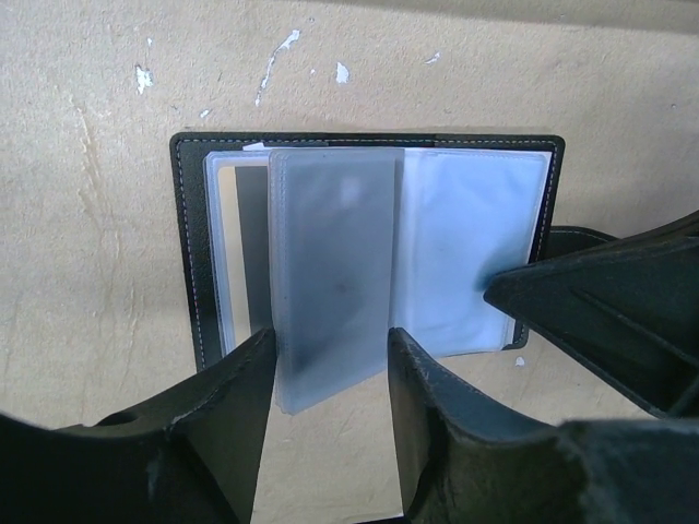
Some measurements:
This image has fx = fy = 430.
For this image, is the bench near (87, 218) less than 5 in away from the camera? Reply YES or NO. NO
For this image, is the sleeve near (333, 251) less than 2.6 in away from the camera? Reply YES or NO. NO
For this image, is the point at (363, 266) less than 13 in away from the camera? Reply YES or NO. YES
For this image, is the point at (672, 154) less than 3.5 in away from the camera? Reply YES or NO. NO
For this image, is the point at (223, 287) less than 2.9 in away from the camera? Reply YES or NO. NO
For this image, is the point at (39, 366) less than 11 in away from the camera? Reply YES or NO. YES
